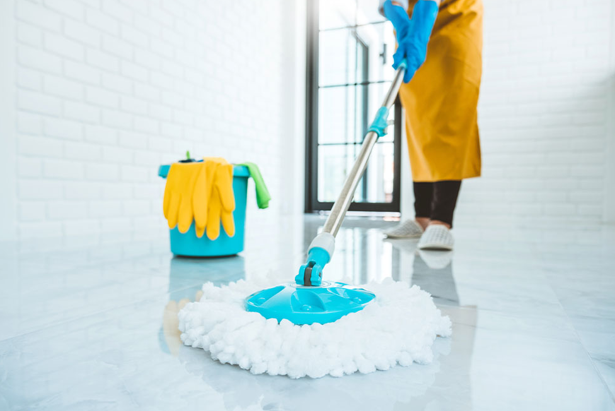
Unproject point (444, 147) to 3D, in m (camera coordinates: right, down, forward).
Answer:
(0.56, -0.23, 1.84)

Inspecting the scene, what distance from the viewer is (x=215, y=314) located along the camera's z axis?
601mm

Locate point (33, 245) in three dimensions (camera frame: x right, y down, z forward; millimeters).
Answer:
(-966, 140, 1594)

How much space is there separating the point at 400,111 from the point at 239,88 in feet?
4.49

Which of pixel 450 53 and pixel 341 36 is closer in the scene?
pixel 450 53

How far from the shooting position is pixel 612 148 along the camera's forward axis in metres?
3.10

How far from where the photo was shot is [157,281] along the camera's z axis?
1.02m

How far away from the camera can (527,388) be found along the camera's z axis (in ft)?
1.57

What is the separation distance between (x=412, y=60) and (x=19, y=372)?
1.09m

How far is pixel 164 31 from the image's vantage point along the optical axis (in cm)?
252

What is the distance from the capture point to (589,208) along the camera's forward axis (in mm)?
3178

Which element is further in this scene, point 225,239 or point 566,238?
point 566,238

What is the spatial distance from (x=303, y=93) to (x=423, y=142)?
2.46m

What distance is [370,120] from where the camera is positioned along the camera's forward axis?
405 centimetres

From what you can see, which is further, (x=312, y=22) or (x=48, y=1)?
(x=312, y=22)

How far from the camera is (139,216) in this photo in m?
2.30

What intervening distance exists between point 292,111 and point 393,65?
284 centimetres

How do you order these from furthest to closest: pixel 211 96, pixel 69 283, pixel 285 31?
1. pixel 285 31
2. pixel 211 96
3. pixel 69 283

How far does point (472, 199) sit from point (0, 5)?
2.97m

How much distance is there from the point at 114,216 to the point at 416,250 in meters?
1.42

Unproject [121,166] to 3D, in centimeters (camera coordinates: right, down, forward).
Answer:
(-90, -19, 219)

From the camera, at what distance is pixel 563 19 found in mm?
3174

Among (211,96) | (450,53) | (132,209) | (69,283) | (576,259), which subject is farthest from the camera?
(211,96)
